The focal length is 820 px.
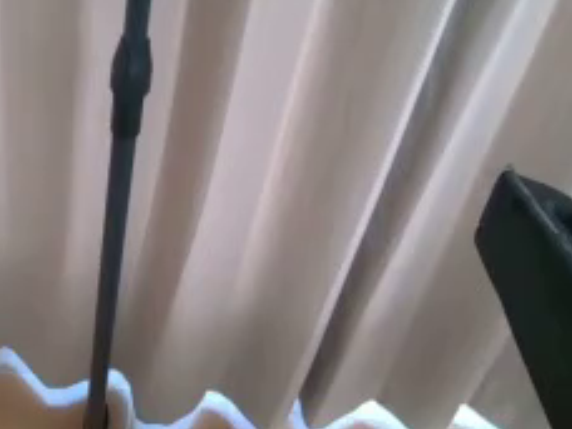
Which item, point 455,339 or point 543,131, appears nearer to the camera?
point 543,131

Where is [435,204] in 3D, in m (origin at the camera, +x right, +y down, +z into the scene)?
(0.176, -0.011, 1.054)

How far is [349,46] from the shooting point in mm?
927

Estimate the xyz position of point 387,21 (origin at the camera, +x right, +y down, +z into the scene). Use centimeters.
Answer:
(10.0, -19.9, 89.1)

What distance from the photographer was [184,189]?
3.317ft

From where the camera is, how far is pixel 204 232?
1.049m

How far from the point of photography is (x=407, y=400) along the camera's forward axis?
1.394 m

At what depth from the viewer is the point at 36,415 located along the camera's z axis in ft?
4.365

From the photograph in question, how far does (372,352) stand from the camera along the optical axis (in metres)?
1.270

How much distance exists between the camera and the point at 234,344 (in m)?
1.293

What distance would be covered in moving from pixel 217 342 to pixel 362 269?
0.285 metres

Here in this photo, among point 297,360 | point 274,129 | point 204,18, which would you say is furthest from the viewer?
point 297,360

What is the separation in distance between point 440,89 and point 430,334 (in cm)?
47.5

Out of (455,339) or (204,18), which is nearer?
(204,18)

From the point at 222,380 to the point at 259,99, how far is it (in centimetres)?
57.8

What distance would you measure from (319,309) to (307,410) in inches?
10.82

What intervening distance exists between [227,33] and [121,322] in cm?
55.2

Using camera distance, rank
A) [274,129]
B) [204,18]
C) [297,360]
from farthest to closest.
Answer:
[297,360] → [274,129] → [204,18]

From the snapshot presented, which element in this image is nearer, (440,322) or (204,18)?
(204,18)

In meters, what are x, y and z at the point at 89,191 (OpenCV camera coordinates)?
(-0.253, -0.030, 1.032)

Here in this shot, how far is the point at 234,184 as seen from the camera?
3.379 ft

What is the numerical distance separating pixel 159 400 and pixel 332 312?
1.044ft

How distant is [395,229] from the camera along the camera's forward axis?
1.061 meters
